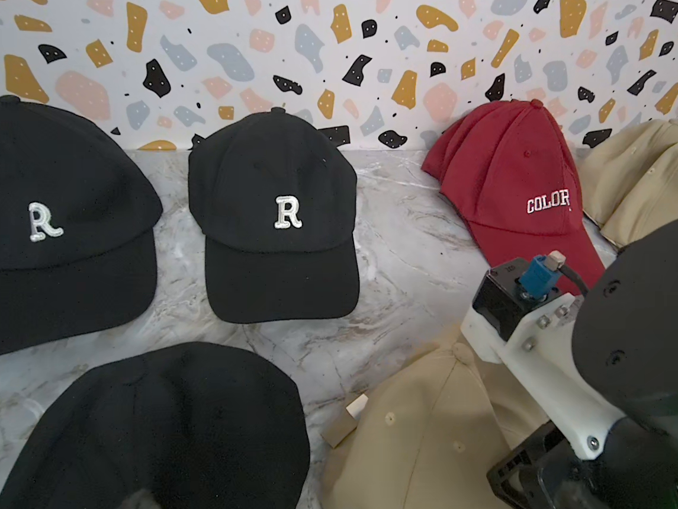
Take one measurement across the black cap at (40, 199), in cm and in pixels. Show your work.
Physical size ≈ 21.6 cm
Endpoints: (16, 98), (74, 335)
Size in pixels = √((74 - 16)² + (335 - 98)²) = 244 px
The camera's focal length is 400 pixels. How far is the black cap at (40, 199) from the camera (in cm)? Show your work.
Depth = focal length · physical size / size in pixels = 400 · 21.6 / 244 = 35.4 cm
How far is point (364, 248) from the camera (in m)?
0.474
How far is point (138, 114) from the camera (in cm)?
53.7
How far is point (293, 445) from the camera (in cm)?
28.7
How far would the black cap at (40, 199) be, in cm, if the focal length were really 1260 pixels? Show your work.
Depth = focal length · physical size / size in pixels = 1260 · 21.6 / 244 = 111.5 cm
